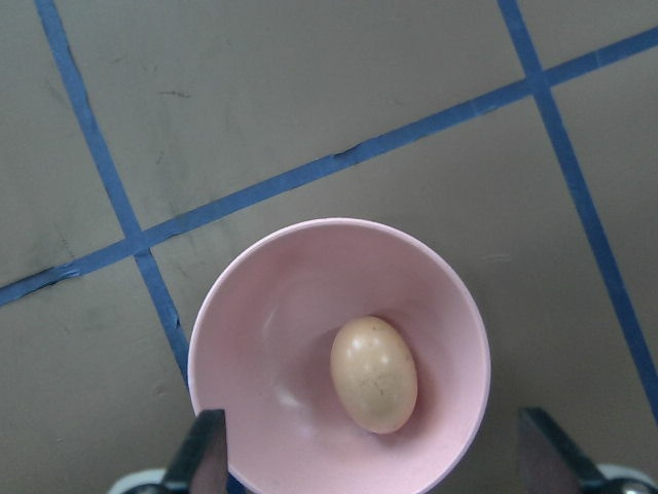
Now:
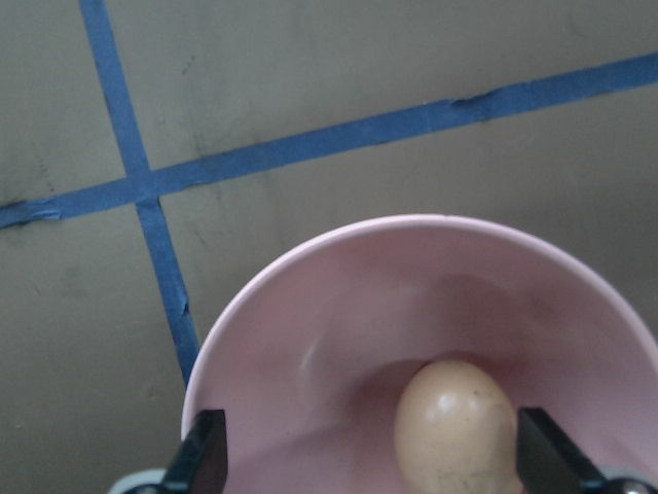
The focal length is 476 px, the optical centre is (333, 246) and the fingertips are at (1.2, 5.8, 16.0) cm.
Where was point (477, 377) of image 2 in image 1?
[375, 321]
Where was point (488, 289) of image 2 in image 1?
[374, 267]
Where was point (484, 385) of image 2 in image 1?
[379, 324]
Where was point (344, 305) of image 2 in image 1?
[285, 296]
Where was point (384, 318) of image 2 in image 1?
[313, 301]
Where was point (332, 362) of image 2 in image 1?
[285, 340]
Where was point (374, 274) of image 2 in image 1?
[299, 270]
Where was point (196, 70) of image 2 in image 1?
[166, 160]
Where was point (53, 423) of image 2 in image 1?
[87, 430]
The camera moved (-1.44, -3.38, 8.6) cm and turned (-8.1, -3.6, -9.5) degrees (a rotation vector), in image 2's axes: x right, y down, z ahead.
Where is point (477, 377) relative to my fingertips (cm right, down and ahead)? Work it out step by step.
Match in image 1: (375, 321)
Lens distortion: small
Without the rotation = (375, 321) rotated by (8.1, 3.6, 9.5) degrees = (397, 262)
Shift in y = 262 - 377 = -115 px
Pixels from centre = 262 - 246 = 16 px
Depth = (focal length * move down - pixels from centre * move ahead) / shift = (476 * (-3.38) - 16 * 8.6) / (-115) = (-1608.88 - 137.6) / (-115) = -1746.48 / (-115) = 15.2 cm
Right of the camera = (x - centre x) * depth / focal length = (477 - 333) * 15.2 / 476 = 4.6 cm
Down from the camera = (y - centre y) * depth / focal length = (377 - 246) * 15.2 / 476 = 4.2 cm
From the fingertips = (right, down, depth) - fingertips = (4.6, 4.2, 15.2) - (1.2, 5.8, 16.0) = (3.4, -1.6, -0.8) cm
Would the fingertips close on that exact spot? maybe
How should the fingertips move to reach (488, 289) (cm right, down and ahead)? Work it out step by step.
Match in image 1: (374, 267)
Lens distortion: small
Without the rotation = (374, 267) rotated by (8.1, 3.6, 9.5) degrees = (406, 209)
Shift in x = 406 - 488 = -82 px
Pixels from centre = 406 - 333 = 73 px
Depth = (focal length * move right - pixels from centre * move ahead) / shift = (476 * (-1.44) - 73 * 8.6) / (-82) = (-685.44 - 627.8) / (-82) = -1313.24 / (-82) = 16.0 cm
Right of the camera = (x - centre x) * depth / focal length = (488 - 333) * 16.0 / 476 = 5.2 cm
Down from the camera = (y - centre y) * depth / focal length = (289 - 246) * 16.0 / 476 = 1.4 cm
From the fingertips = (right, down, depth) - fingertips = (5.2, 1.4, 16.0) - (1.2, 5.8, 16.0) = (4.0, -4.4, 0.0) cm
Would the fingertips close on that exact spot? no
